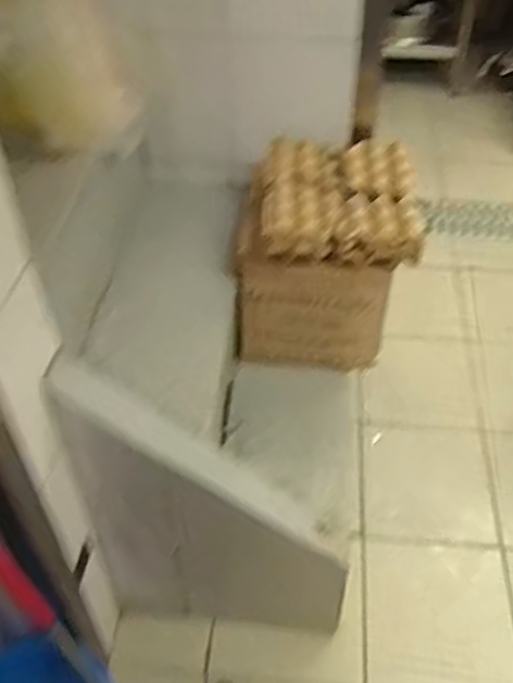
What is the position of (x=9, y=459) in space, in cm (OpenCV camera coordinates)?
(-35.6, 16.7, 103.5)

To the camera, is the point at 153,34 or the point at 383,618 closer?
the point at 153,34

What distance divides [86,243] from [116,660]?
83.3 cm

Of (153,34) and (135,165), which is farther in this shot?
(135,165)

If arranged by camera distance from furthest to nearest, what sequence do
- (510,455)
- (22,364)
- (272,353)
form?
1. (510,455)
2. (272,353)
3. (22,364)

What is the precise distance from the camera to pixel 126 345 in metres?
1.362

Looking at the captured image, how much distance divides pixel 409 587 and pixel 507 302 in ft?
3.044

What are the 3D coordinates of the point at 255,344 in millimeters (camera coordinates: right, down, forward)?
(-1, 4, 1499)

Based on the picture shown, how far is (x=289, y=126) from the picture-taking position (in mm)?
1491

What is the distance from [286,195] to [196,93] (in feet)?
0.908

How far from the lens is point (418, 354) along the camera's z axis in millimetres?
1913

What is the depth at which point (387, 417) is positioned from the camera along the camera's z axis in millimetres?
1803

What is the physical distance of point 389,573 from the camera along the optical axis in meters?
1.549

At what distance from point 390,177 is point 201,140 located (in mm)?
396

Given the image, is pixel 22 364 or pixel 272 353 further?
pixel 272 353

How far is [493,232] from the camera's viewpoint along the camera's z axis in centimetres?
229.2

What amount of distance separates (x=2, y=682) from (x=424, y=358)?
4.019 ft

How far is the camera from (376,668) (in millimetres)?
1391

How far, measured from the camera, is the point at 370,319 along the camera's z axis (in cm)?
138.8

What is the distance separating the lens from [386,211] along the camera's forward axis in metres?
1.266

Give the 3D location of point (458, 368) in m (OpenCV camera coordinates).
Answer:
(0.544, 0.069, 1.894)

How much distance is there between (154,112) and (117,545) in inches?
32.61

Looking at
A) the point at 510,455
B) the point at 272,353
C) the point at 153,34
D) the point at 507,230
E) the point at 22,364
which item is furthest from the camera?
the point at 507,230
